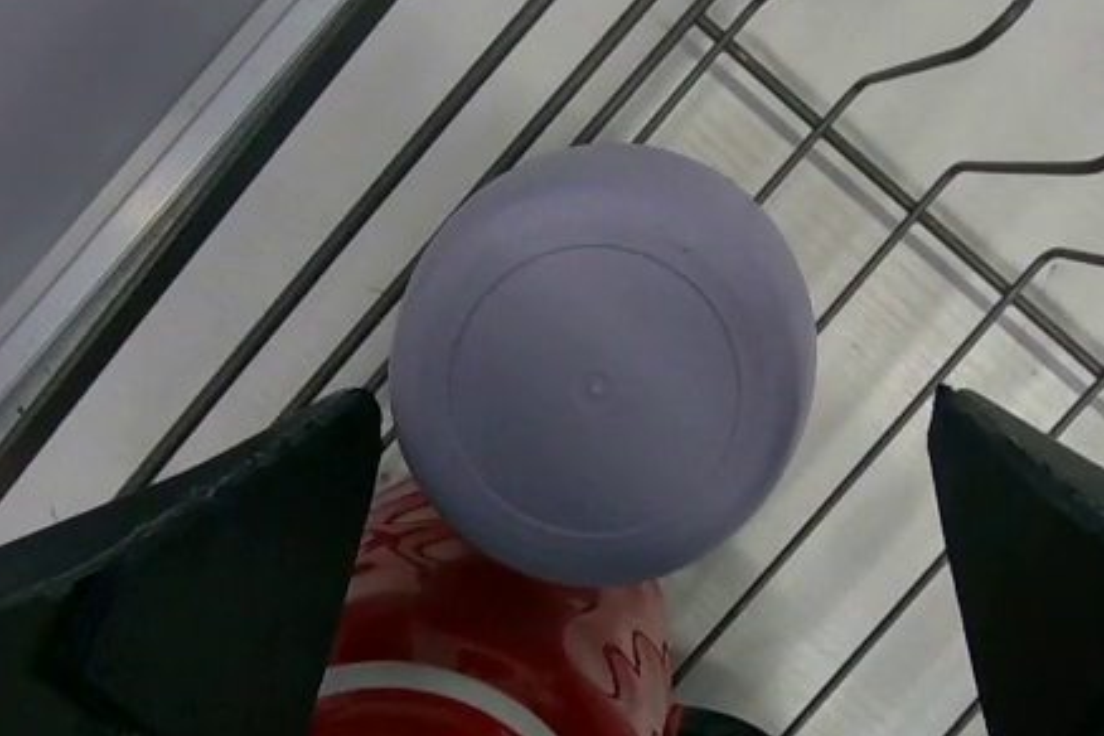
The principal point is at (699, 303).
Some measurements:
Q1. Output the position of the lavender tumbler relative to the camera: x, y, z in centimeters, axes x right, y down, z forward.
A1. (-1.1, 0.5, 12.4)

Q2. x, y, z in centimeters of the red mug relative to the camera (x right, y down, z forward)?
A2. (-2.8, 6.2, 14.0)

